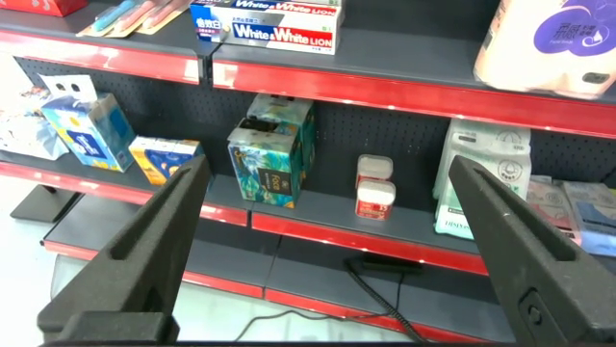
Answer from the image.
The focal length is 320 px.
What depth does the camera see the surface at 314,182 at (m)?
0.786 meters
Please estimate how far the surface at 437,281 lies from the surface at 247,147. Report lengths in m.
0.744 meters
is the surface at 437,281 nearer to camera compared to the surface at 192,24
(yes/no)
no
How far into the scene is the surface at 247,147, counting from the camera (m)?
0.619 meters
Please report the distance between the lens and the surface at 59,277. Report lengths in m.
1.066 meters
